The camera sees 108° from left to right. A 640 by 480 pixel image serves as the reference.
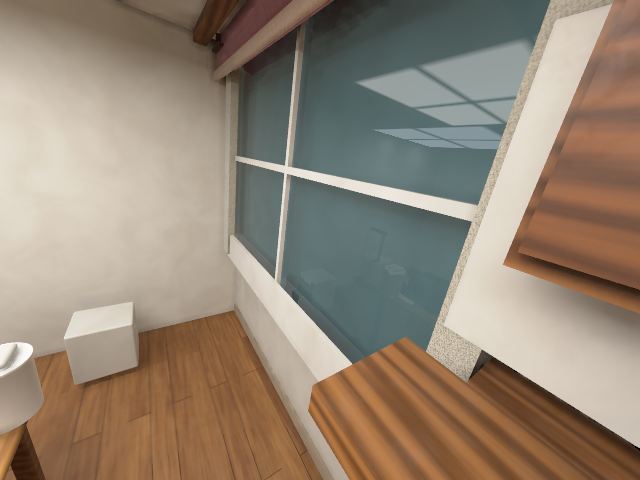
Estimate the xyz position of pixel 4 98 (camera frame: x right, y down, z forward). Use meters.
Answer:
(-1.919, -0.861, 1.423)

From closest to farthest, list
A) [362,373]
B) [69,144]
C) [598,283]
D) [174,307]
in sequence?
[598,283] < [362,373] < [69,144] < [174,307]

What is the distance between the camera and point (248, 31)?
1355mm

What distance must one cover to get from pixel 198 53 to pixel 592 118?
8.045 feet

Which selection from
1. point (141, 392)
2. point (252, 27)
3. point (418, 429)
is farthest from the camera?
point (141, 392)

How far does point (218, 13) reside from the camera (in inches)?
54.72

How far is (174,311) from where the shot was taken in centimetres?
243.8

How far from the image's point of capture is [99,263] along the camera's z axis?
195.1cm

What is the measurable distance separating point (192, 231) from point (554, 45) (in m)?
2.509

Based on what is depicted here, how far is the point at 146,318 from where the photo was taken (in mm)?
2305

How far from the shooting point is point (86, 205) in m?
1.788

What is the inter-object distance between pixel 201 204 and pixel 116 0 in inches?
56.64

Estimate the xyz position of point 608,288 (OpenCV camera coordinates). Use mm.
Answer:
(346, 58, 280)

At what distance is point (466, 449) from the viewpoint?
0.328m

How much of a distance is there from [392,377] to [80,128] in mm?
2412

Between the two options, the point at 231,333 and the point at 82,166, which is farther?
the point at 231,333

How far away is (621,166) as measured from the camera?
0.253 metres

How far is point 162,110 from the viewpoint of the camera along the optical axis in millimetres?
1856

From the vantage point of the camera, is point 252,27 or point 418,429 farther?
point 252,27

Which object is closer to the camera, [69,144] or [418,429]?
[418,429]

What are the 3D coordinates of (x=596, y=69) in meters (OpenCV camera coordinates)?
(0.326, -0.201, 0.276)

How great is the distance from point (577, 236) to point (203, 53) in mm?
2523

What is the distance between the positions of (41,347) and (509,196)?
125.36 inches
